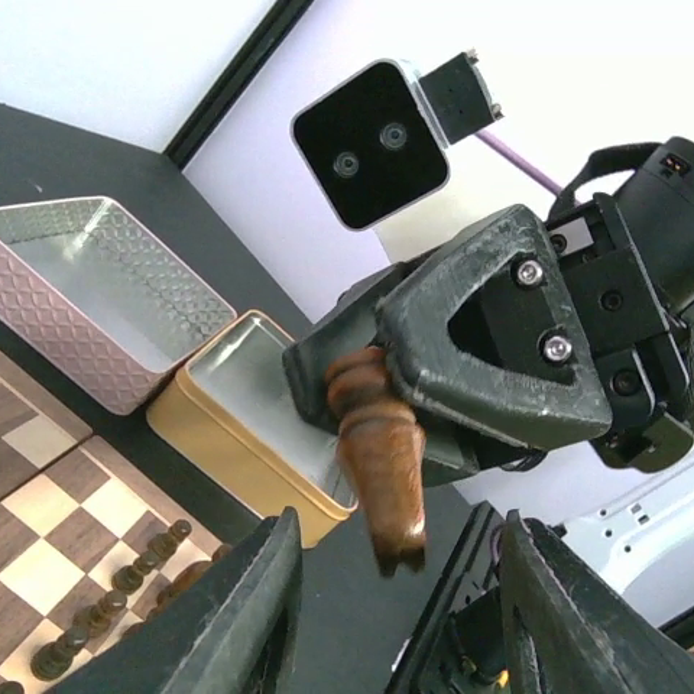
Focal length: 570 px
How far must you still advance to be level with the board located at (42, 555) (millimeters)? Approx. 140 millimeters.
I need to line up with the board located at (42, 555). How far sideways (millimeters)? Approximately 186 millimeters left.
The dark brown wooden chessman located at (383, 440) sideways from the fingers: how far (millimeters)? Something like 3 millimeters left.
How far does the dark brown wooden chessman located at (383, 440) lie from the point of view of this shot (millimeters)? About 92 millimeters.
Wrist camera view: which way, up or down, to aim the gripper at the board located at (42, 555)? Nudge it down.
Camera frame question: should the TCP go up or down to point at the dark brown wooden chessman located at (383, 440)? The gripper should go up.
